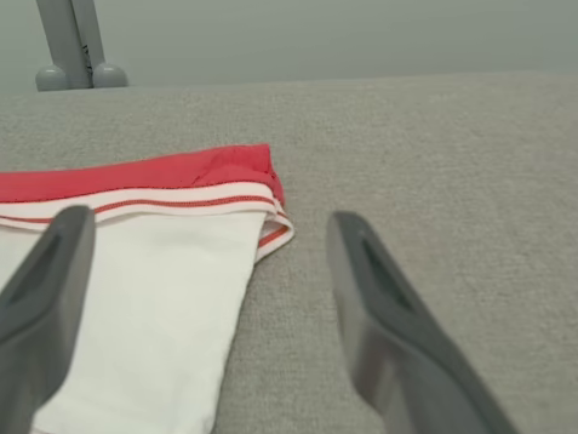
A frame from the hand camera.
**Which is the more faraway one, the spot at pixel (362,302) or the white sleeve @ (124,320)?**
white sleeve @ (124,320)

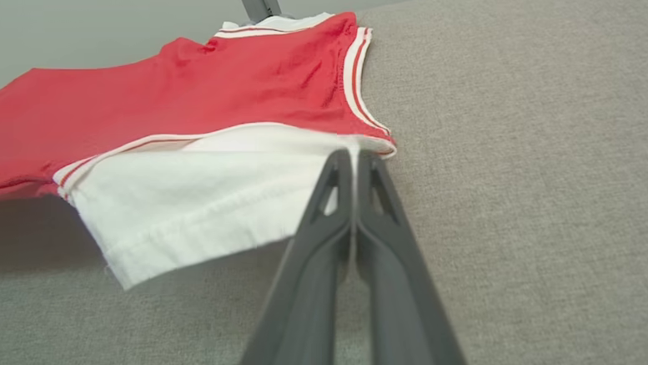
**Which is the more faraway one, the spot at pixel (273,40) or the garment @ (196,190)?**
spot at pixel (273,40)

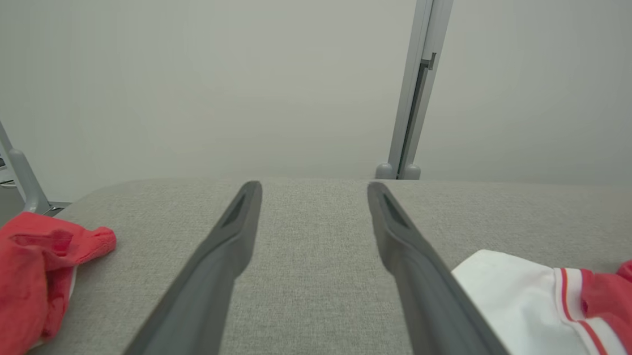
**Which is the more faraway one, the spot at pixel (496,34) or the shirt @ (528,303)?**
spot at pixel (496,34)

